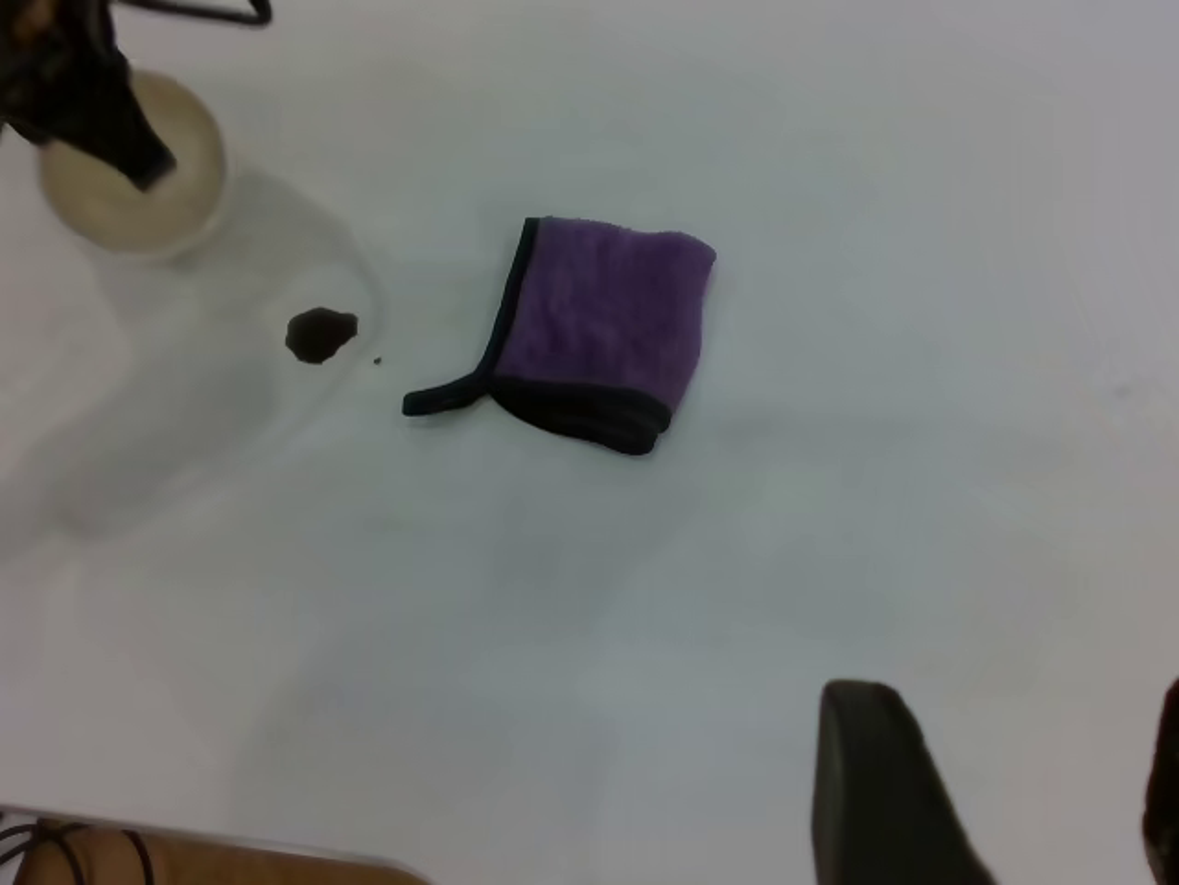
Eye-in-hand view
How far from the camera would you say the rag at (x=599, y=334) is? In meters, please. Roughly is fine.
0.58 m
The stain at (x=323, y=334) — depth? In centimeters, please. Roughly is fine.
61 cm
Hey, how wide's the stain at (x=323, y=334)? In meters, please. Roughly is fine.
0.03 m
